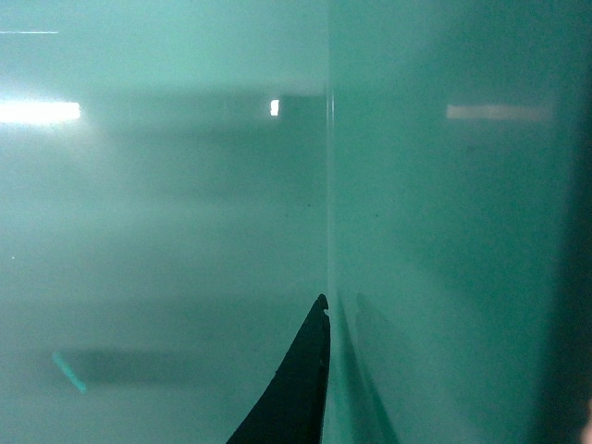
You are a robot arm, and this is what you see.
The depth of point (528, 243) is 0.045 m.
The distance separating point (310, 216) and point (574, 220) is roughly 0.085 m.
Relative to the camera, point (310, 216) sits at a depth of 0.121 m.
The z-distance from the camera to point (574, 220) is 0.041 m.
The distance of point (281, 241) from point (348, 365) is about 0.054 m.
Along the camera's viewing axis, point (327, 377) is 0.074 m out.
